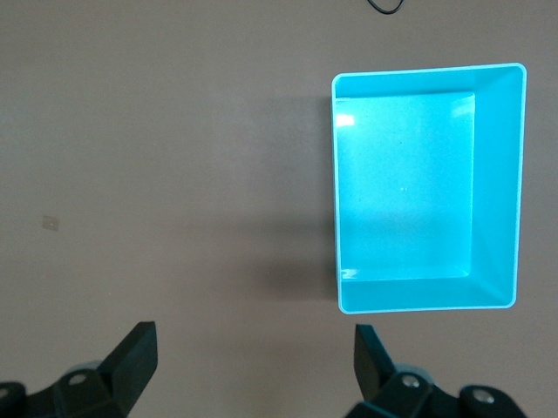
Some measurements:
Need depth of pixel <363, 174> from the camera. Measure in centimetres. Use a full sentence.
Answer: The camera is separated from pixel <363, 174> by 53.6 centimetres.
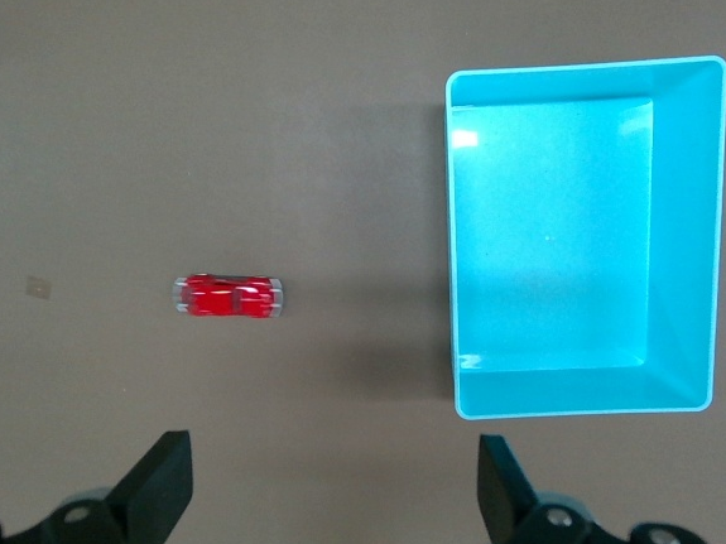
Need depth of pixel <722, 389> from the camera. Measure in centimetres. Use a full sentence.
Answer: The camera is separated from pixel <722, 389> by 54.4 centimetres.
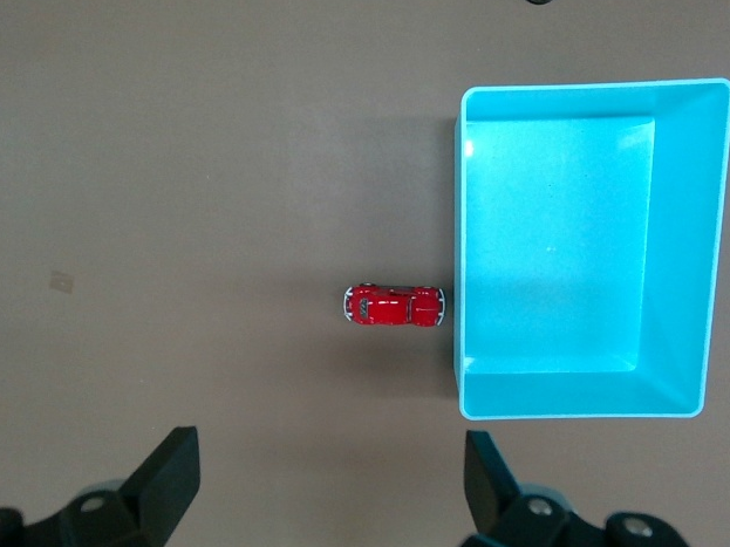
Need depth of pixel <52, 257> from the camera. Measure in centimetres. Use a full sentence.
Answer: The camera is separated from pixel <52, 257> by 55.0 centimetres.
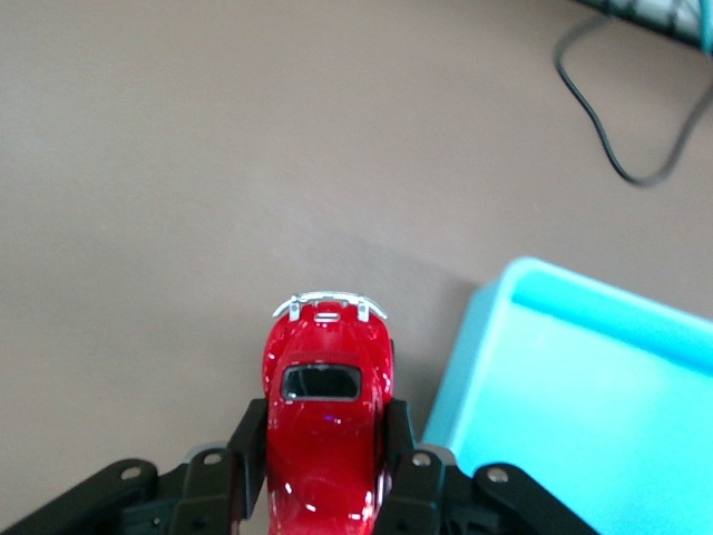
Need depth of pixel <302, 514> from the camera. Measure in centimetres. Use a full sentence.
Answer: The camera is separated from pixel <302, 514> by 12.4 centimetres.
